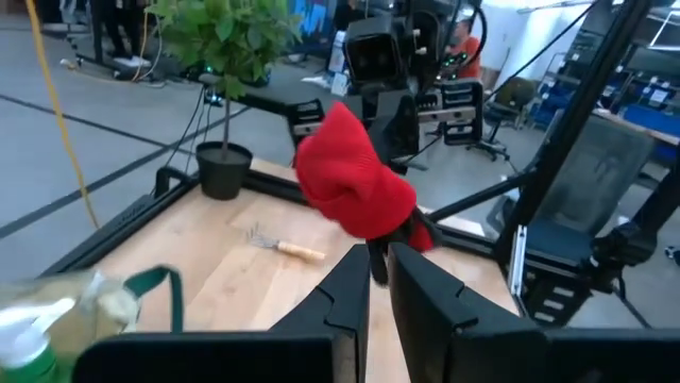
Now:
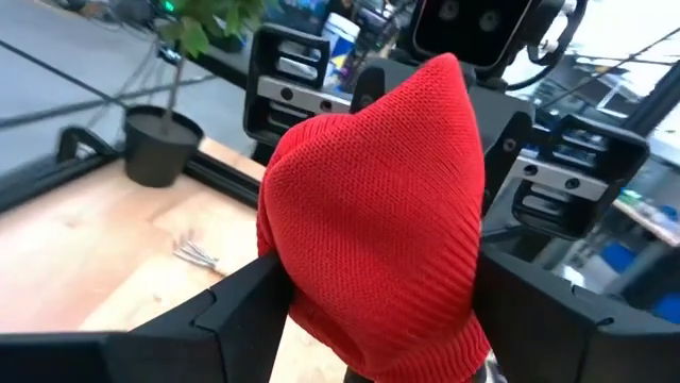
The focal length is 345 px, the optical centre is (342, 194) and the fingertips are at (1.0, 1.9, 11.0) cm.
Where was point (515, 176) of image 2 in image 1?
[431, 122]
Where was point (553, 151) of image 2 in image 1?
[447, 101]
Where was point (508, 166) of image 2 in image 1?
[415, 121]
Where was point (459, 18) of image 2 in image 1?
[368, 63]
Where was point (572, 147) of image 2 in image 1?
[456, 95]
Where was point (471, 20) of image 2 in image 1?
[374, 61]
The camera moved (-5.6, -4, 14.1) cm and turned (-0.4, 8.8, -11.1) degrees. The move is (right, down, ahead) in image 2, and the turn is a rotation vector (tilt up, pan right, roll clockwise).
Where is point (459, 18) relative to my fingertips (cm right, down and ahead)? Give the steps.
Match in image 1: (368, 63)
Lens distortion: small
Without the rotation = (368, 63) rotated by (0.4, -8.8, 11.1) degrees = (340, 63)
Shift in x = 340 - 459 = -119 px
Pixels from centre = 340 - 342 = -2 px
Depth = (focal length × move right - pixels from centre × move ahead) / shift = (345 × (-5.6) - (-2) × 14.1) / (-119) = (-1932 - (-28.2)) / (-119) = -1903.8 / (-119) = 16.0 cm
Right of the camera ≈ 5.5 cm
Down from the camera ≈ -8.3 cm
Offset = (right, down, depth) - fingertips = (5.5, -8.3, 16.0) - (1.0, 1.9, 11.0) = (4.5, -10.2, 5.0) cm
Would the fingertips close on that exact spot? no
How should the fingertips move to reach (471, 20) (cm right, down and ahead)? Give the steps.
Match in image 1: (374, 61)
Lens distortion: small
Without the rotation = (374, 61) rotated by (0.4, -8.8, 11.1) degrees = (346, 63)
Shift in x = 346 - 471 = -125 px
Pixels from centre = 346 - 342 = 4 px
Depth = (focal length × move right - pixels from centre × move ahead) / shift = (345 × (-5.6) - 4 × 14.1) / (-125) = (-1932 - 56.4) / (-125) = -1988.4 / (-125) = 15.9 cm
Right of the camera = (x - centre x) × depth / focal length = (471 - 342) × 15.9 / 345 = 5.9 cm
Down from the camera = (y - centre y) × depth / focal length = (20 - 194) × 15.9 / 345 = -8.0 cm
Offset = (right, down, depth) - fingertips = (5.9, -8.0, 15.9) - (1.0, 1.9, 11.0) = (4.9, -9.9, 4.9) cm
Would the fingertips close on that exact spot? no
